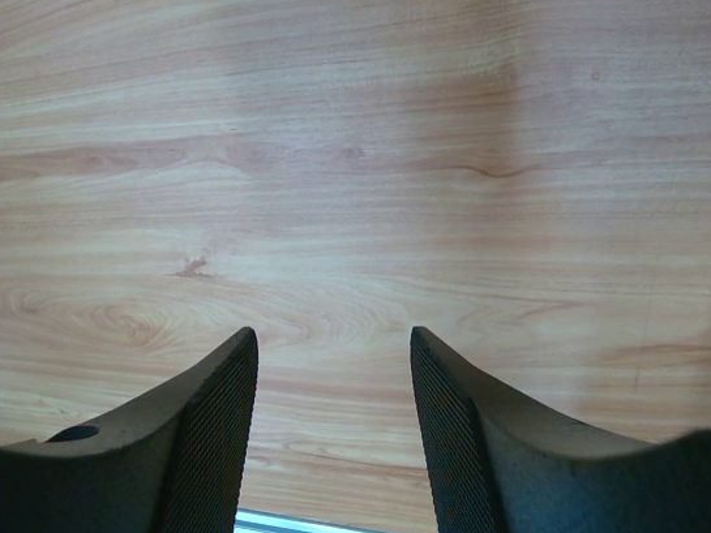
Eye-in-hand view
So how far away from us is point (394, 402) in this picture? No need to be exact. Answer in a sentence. The depth of point (394, 402) is 28 cm.
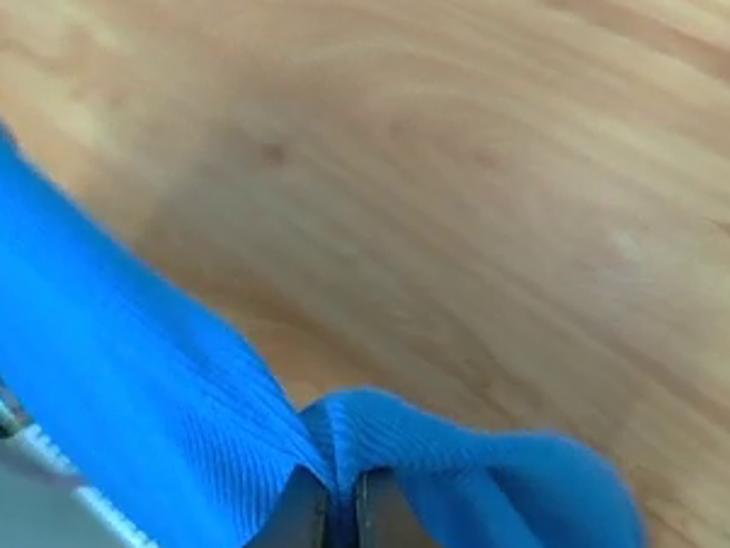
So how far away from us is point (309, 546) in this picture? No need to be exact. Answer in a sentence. The depth of point (309, 546) is 10 cm.
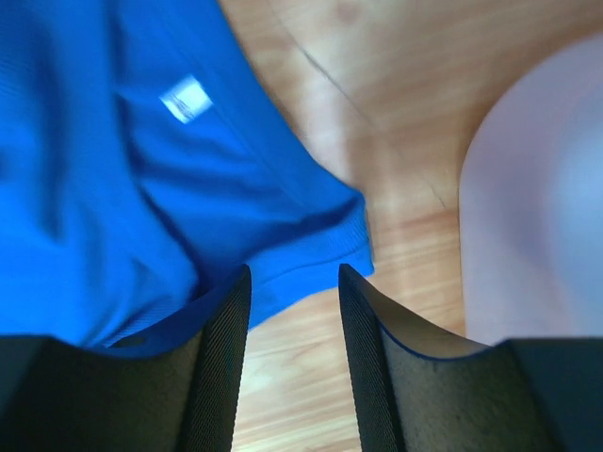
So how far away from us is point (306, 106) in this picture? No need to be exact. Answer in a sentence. The depth of point (306, 106) is 17 cm.
